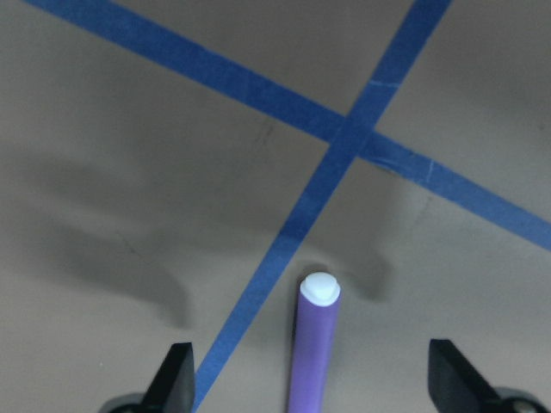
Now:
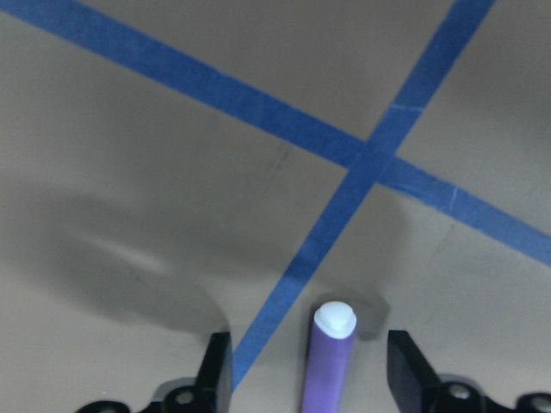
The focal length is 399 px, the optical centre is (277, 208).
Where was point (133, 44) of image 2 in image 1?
[125, 23]
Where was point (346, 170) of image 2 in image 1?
[328, 145]
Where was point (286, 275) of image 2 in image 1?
[273, 248]
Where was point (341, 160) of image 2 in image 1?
[323, 135]
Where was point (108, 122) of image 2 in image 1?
[102, 98]
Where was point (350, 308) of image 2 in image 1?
[334, 279]
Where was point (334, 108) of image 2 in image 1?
[315, 85]
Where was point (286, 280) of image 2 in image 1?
[273, 253]
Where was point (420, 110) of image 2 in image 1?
[396, 86]
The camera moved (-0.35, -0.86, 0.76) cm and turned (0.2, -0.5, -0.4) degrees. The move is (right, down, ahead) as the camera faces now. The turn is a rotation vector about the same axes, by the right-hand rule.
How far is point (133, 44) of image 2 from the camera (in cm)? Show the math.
Match in image 1: (125, 23)
Lens distortion: small
Without the rotation = (125, 23) rotated by (-0.2, 0.5, 0.4) degrees = (130, 24)
Shift in y = 24 - 44 = -20 px
Pixels from centre = 24 - 208 = -184 px
Depth = (focal length * move down - pixels from centre * move ahead) / shift = (399 * (-0.86) - (-184) * 0.76) / (-20) = (-343.14 - (-139.84)) / (-20) = -203.3 / (-20) = 10.2 cm
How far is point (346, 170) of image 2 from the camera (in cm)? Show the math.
Match in image 1: (328, 145)
Lens distortion: small
Without the rotation = (328, 145) rotated by (-0.2, 0.5, 0.4) degrees = (332, 147)
Shift in y = 147 - 170 = -23 px
Pixels from centre = 147 - 208 = -61 px
Depth = (focal length * move down - pixels from centre * move ahead) / shift = (399 * (-0.86) - (-61) * 0.76) / (-23) = (-343.14 - (-46.36)) / (-23) = -296.78 / (-23) = 12.9 cm
